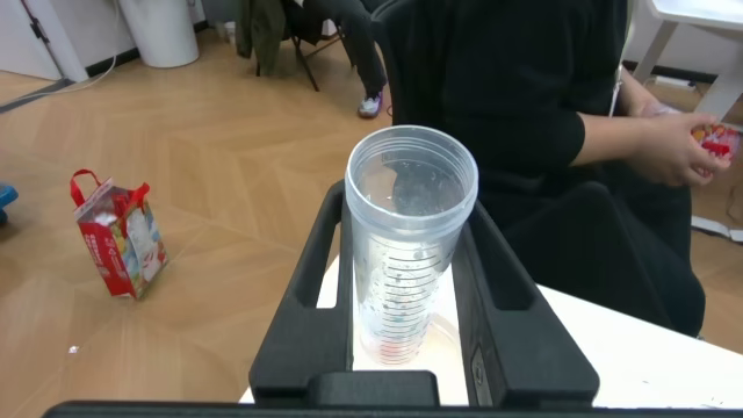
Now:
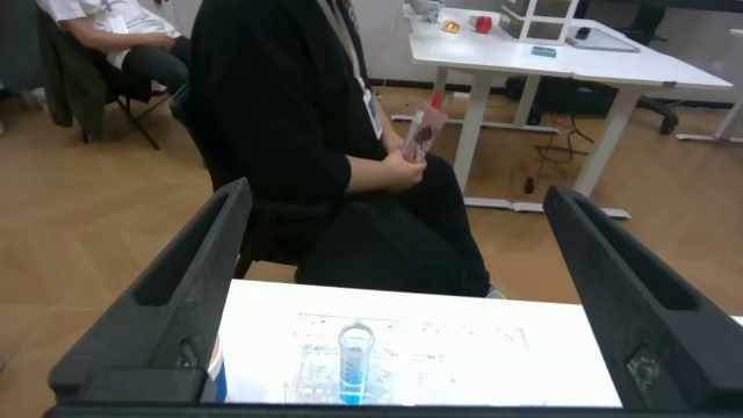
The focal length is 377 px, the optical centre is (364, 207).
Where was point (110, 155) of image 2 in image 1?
[276, 90]
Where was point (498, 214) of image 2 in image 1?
[706, 239]
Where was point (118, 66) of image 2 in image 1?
[300, 3]
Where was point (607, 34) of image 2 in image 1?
out of view
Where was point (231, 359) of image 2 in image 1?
[438, 372]
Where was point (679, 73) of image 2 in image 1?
out of view
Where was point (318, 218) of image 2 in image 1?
[523, 194]
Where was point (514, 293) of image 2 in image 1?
hidden
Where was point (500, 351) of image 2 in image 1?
out of view
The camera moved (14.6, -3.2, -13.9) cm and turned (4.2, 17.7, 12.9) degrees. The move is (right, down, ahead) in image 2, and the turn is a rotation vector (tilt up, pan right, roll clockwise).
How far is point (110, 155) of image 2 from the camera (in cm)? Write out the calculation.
Match in image 1: (276, 90)
Lens distortion: small
Without the rotation = (276, 90) rotated by (-4.2, -17.7, -12.9) degrees = (118, 145)
Disparity in y = 145 - 155 = -10 px
Pixels from centre = 145 - 207 = -62 px
Depth = (focal length * move down - pixels from centre * move ahead) / disparity = (377 * (-3.2) - (-62) * (-13.9)) / (-10) = (-1206.4 - 861.8) / (-10) = -2068.2 / (-10) = 206.8 cm
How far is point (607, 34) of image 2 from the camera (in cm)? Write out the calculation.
Match in image 1: out of view, so can't triangulate
Depth by eye: about 189.1 cm
